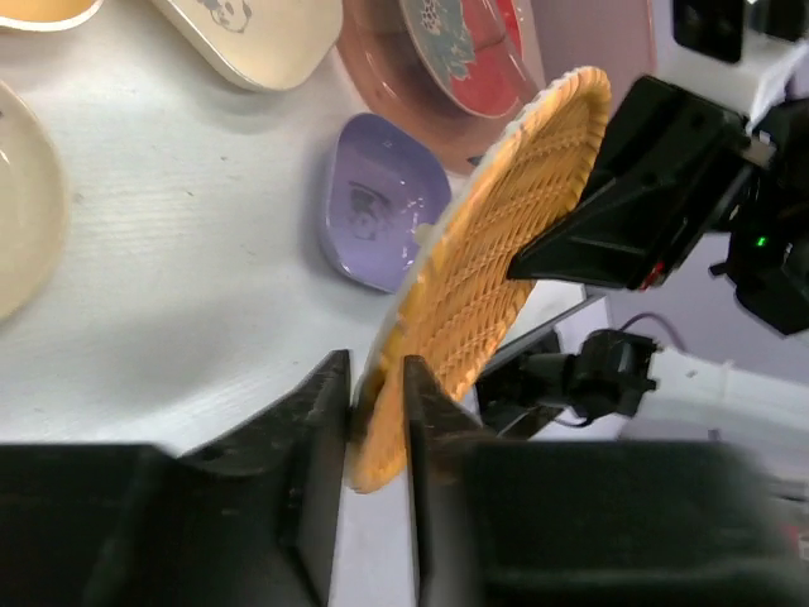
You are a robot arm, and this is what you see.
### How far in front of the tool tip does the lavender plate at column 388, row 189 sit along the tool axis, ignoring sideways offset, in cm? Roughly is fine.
29

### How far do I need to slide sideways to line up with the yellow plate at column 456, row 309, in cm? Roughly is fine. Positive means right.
3

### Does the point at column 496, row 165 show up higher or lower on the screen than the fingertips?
higher

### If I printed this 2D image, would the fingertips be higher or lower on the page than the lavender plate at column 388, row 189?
lower

